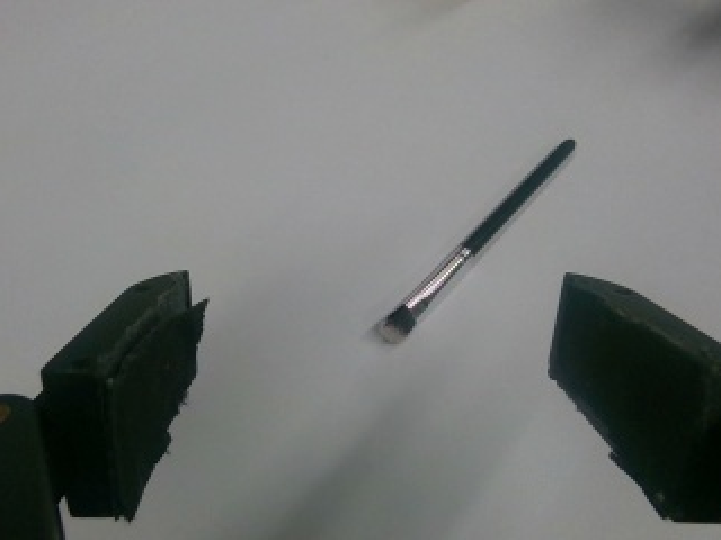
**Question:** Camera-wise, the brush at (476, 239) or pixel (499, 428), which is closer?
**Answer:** pixel (499, 428)

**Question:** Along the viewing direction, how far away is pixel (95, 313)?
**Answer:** 0.183 meters

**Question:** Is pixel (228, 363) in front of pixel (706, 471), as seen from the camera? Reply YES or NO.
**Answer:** NO

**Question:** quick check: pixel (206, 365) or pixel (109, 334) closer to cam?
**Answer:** pixel (109, 334)

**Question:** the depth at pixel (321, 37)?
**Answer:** 0.307 meters

